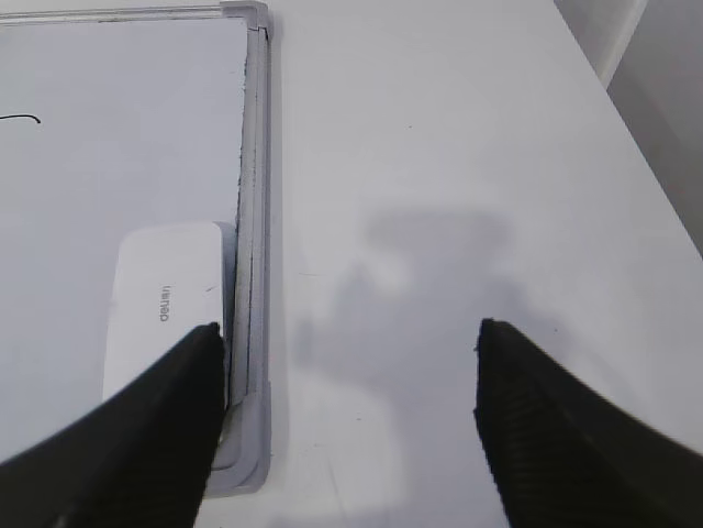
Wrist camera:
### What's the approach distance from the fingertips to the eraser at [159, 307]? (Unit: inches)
6.1 in or so.

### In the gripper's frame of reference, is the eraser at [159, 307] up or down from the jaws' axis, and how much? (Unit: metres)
It's 0.079 m down in the gripper's frame.

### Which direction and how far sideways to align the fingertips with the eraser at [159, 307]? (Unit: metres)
Best guess: 0.099 m to the left.

